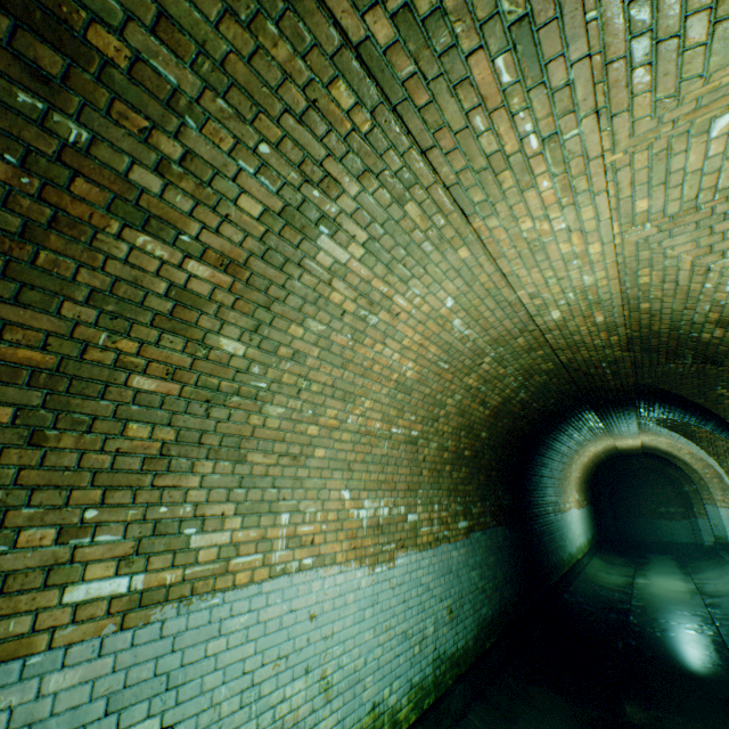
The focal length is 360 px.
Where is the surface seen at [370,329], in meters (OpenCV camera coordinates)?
(0.06, -0.31, 3.24)

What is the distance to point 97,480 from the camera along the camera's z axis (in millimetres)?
1985

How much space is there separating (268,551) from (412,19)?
3.27 meters

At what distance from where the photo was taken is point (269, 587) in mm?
2770

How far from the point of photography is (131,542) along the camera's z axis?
2.09 metres

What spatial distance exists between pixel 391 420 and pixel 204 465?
7.07 ft

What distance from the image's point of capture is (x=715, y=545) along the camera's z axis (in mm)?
16656

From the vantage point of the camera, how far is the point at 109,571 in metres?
1.98

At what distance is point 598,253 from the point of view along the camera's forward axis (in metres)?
2.91

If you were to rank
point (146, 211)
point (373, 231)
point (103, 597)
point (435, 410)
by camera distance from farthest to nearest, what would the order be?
1. point (435, 410)
2. point (373, 231)
3. point (103, 597)
4. point (146, 211)

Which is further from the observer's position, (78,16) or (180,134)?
(180,134)

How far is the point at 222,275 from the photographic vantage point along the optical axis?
2213mm

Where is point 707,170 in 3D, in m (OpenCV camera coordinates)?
(2.17, -1.23, 2.31)

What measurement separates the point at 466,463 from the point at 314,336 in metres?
4.18

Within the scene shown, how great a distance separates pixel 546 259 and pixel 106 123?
2.94 metres

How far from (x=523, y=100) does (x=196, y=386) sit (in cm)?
242

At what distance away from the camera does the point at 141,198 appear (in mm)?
1778

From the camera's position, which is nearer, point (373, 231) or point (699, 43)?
point (699, 43)

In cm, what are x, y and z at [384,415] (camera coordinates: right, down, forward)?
(22, 55, 399)

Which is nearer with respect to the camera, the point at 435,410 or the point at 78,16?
the point at 78,16

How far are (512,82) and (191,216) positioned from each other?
1.71 metres

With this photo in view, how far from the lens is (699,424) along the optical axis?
8.09 meters

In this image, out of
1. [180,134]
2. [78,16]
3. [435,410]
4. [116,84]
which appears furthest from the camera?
[435,410]
